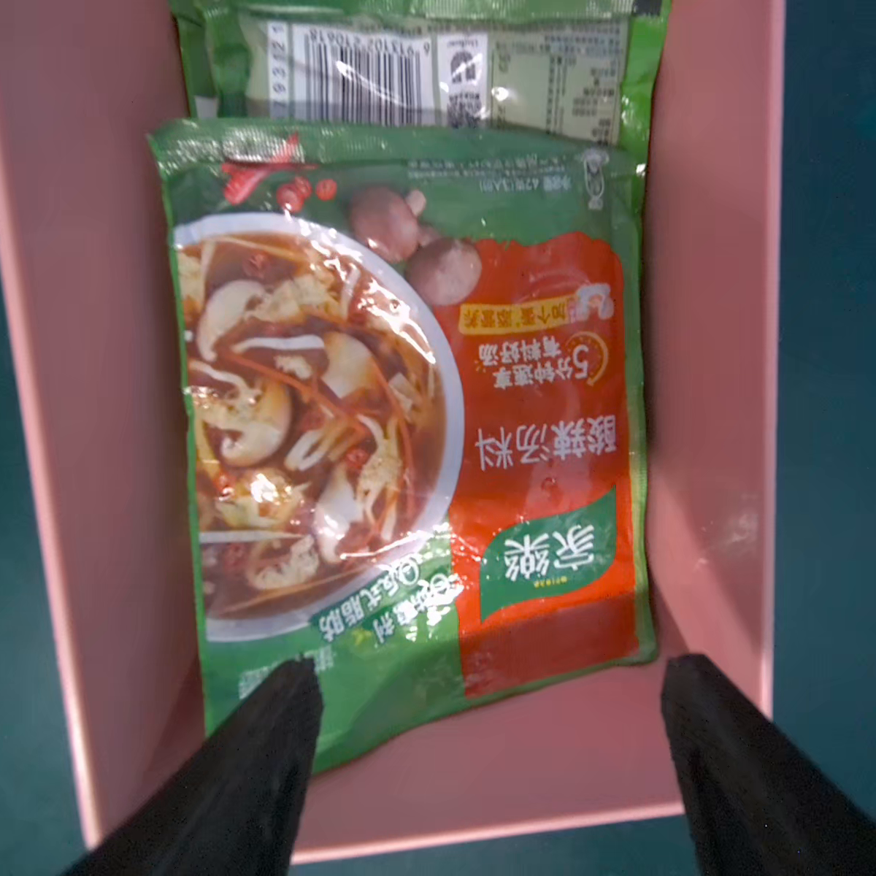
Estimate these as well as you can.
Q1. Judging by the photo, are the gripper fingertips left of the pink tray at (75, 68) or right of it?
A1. right

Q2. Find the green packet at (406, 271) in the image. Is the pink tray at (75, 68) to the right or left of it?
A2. left

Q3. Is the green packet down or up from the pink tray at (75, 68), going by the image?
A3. down

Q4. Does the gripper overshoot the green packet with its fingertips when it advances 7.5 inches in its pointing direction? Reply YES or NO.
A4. YES

